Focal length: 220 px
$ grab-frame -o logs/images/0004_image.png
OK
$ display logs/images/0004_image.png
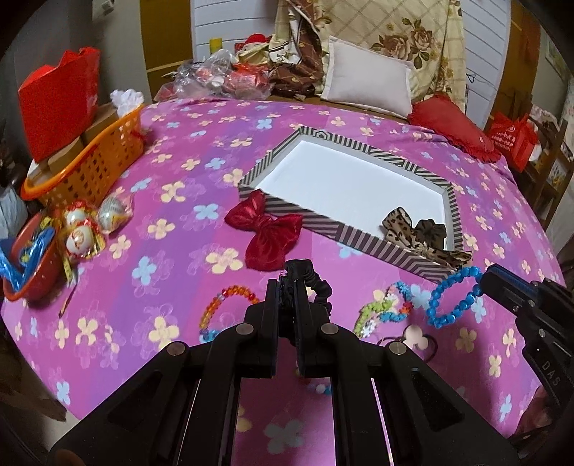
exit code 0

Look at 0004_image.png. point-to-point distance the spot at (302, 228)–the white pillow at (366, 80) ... 818 millimetres
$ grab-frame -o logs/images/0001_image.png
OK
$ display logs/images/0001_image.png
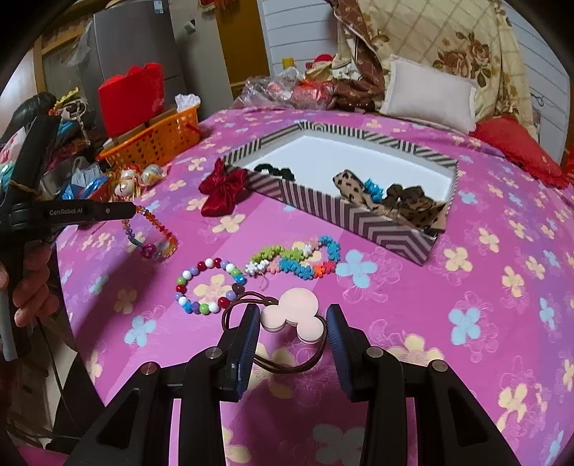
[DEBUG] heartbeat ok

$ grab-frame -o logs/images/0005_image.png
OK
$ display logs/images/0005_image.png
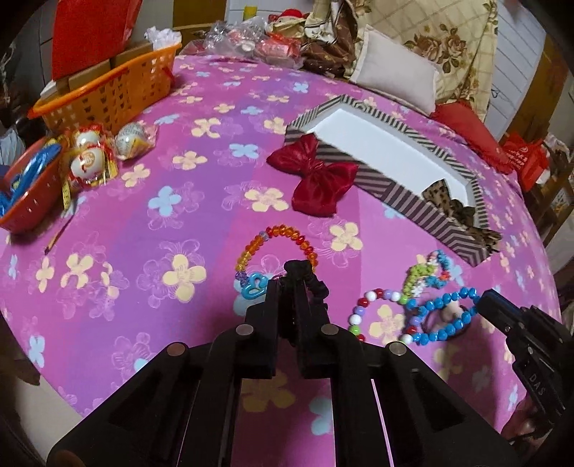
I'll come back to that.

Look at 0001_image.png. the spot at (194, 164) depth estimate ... 417 millimetres
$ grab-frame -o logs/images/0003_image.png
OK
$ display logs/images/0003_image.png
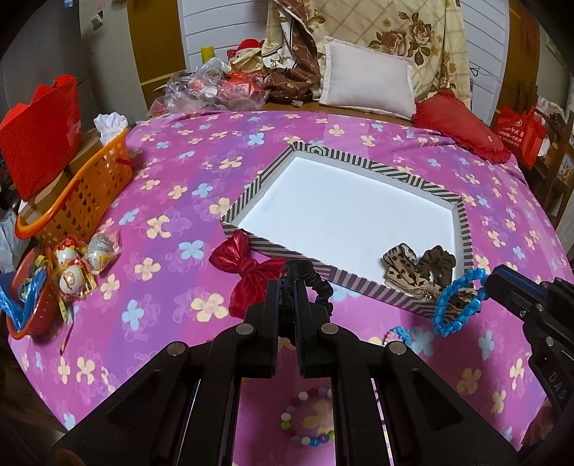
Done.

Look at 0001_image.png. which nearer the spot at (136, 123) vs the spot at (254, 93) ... the spot at (136, 123)
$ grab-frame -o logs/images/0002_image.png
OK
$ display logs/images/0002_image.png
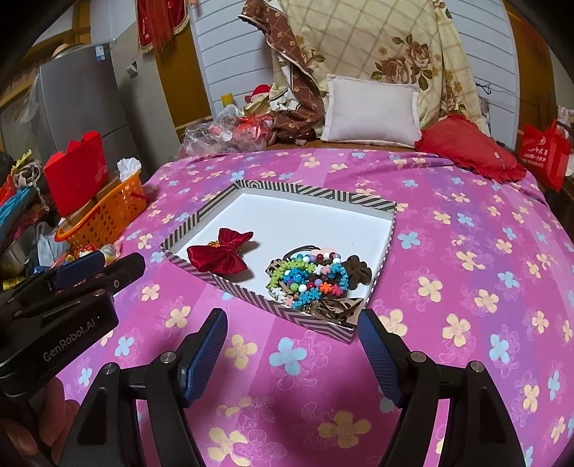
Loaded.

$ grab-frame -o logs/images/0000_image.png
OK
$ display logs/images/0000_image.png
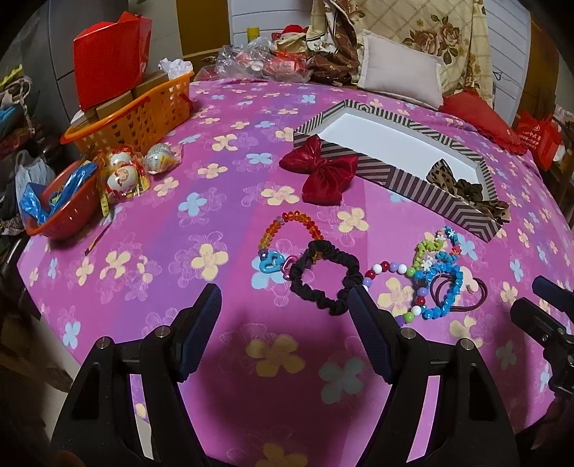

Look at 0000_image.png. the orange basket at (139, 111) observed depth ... 294 millimetres
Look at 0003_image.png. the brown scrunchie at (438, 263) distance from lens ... 228 millimetres
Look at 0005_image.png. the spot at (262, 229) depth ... 209 millimetres
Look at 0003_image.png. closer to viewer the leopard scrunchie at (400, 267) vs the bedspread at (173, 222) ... the leopard scrunchie
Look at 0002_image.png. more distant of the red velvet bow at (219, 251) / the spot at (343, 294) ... the red velvet bow at (219, 251)
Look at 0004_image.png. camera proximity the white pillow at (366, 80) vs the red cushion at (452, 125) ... the red cushion
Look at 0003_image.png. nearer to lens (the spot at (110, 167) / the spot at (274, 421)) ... the spot at (274, 421)
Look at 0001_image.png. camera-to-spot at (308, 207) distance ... 249 millimetres
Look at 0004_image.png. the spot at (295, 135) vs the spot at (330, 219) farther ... the spot at (295, 135)
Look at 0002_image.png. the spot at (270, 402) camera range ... 179 millimetres
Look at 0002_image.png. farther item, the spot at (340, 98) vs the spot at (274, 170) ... the spot at (340, 98)
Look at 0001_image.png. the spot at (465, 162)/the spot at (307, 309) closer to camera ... the spot at (307, 309)
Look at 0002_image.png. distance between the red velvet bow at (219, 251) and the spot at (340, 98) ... 871 millimetres
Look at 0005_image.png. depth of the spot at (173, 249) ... 182 millimetres
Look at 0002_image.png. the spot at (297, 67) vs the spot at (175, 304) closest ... the spot at (175, 304)
